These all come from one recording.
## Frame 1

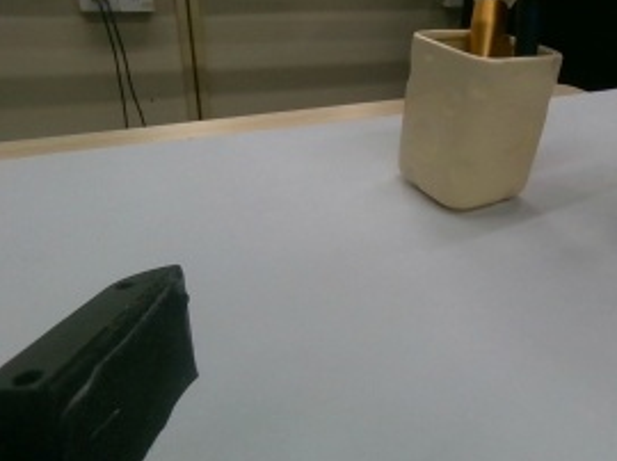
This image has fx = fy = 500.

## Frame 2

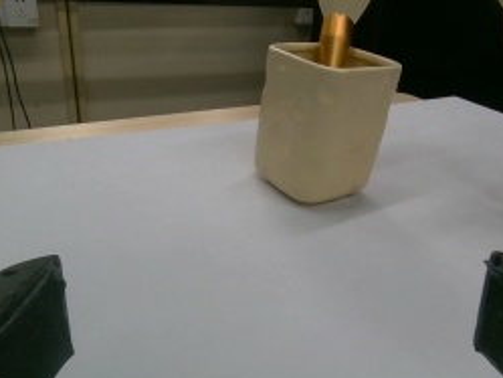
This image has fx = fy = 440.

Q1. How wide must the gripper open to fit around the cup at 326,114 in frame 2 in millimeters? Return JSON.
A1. {"estimate_mm": 96}

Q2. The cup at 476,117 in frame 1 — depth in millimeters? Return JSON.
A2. {"estimate_mm": 312}

